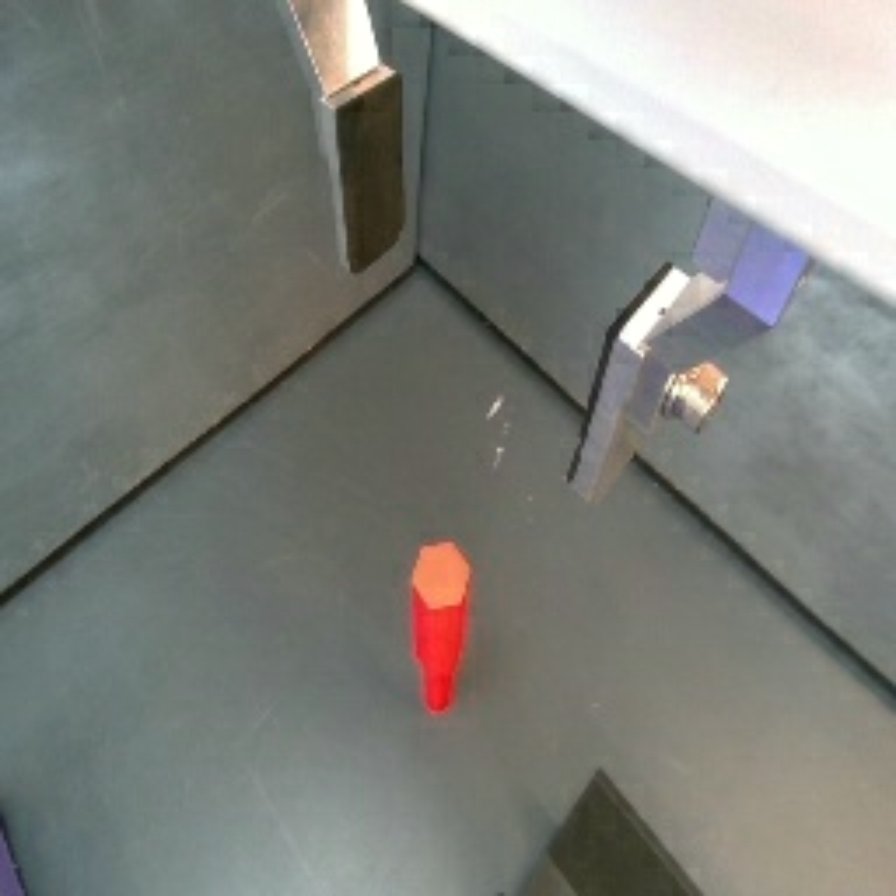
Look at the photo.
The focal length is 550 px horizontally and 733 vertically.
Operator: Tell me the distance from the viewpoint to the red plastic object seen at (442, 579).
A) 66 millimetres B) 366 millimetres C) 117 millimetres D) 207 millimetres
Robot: D
